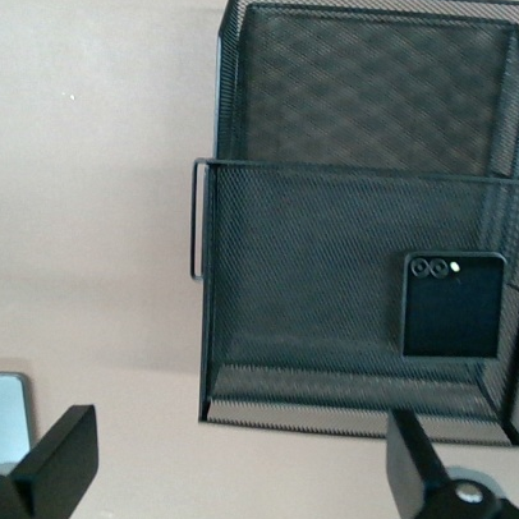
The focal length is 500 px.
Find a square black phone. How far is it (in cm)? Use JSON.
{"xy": [453, 289], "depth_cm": 35.5}
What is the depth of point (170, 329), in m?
0.53
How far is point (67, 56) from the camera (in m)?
0.47
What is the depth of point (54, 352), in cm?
53.8
